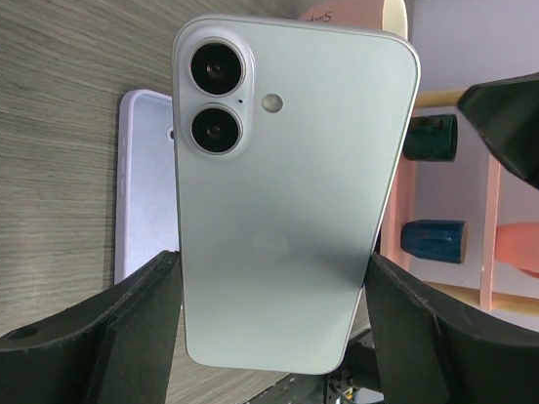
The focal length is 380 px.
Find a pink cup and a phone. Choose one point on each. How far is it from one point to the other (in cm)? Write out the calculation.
Pink cup: pixel (360, 7), depth ≈ 33.5 cm
Phone: pixel (282, 189), depth ≈ 12.3 cm
Offset across the image ≈ 18.5 cm
Depth offset = 33.5 − 12.3 = 21.2 cm
Distance = √(offset across the image² + depth offset²) = √(18.5² + 21.2²) = 28.1 cm
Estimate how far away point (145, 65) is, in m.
0.253
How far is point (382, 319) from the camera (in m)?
0.110
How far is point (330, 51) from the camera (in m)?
0.103
